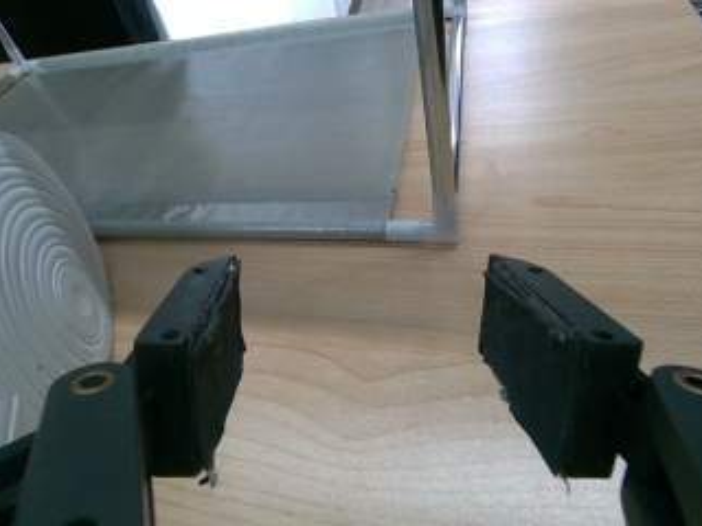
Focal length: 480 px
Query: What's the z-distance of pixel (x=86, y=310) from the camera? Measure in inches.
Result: Approx. 8.3 in
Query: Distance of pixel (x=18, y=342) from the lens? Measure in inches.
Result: Approx. 6.2 in
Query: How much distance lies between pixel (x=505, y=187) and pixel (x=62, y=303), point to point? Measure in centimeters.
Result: Approx. 22.3 cm
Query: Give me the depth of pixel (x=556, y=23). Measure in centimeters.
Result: Approx. 37.0 cm
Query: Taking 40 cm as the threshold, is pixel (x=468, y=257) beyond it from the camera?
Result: No
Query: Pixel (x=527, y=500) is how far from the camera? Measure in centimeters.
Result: Approx. 16.0 cm
